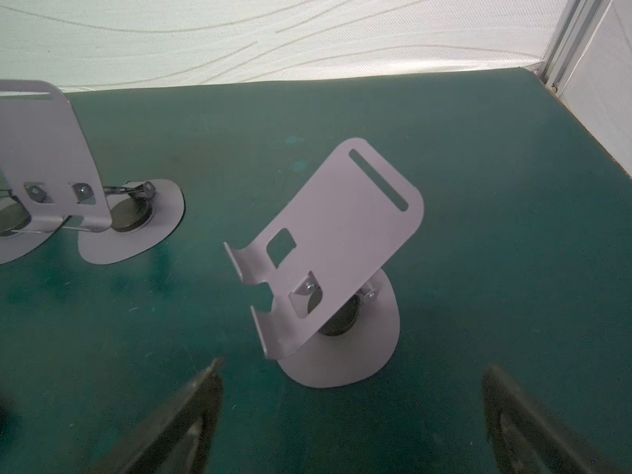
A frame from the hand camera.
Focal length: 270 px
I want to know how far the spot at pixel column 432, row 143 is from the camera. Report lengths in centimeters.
around 25.7 centimeters

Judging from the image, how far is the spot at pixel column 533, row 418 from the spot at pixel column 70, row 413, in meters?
around 0.222 meters

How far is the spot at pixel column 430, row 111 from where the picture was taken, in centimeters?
around 28.9 centimeters

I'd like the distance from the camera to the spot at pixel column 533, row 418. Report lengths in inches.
around 2.5 inches

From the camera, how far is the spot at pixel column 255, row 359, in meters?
around 0.168 meters

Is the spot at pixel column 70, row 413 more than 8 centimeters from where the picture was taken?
yes

